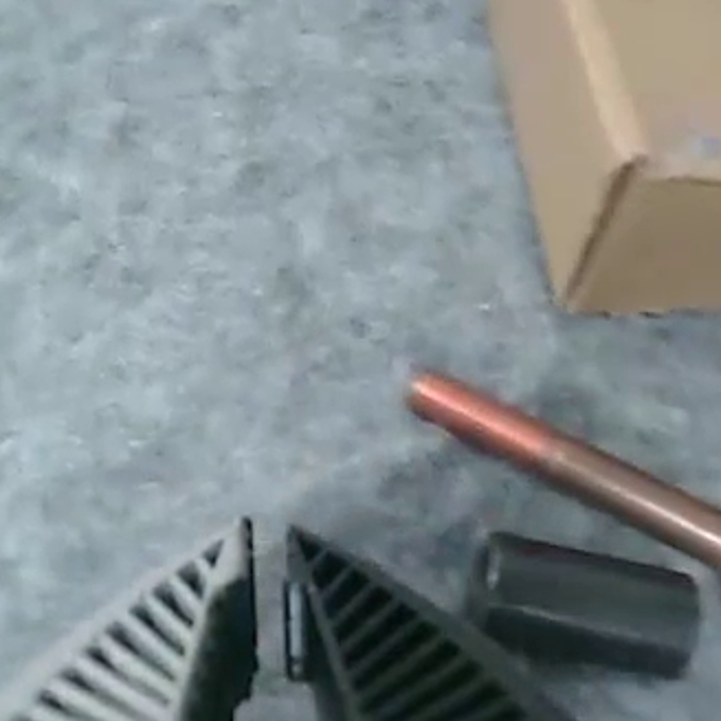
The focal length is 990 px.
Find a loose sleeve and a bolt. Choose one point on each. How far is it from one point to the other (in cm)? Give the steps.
Loose sleeve: at (585, 603), depth ≈ 14.6 cm
Bolt: at (603, 491), depth ≈ 16.2 cm
Offset across the image ≈ 1.6 cm
Depth offset = 16.2 - 14.6 = 1.6 cm
Distance = sqrt(offset across the image^2 + depth offset^2) = sqrt(1.6^2 + 1.6^2) = 2.3 cm
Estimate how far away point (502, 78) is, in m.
0.206
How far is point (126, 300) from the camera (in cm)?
17.8
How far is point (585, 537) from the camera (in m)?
0.169
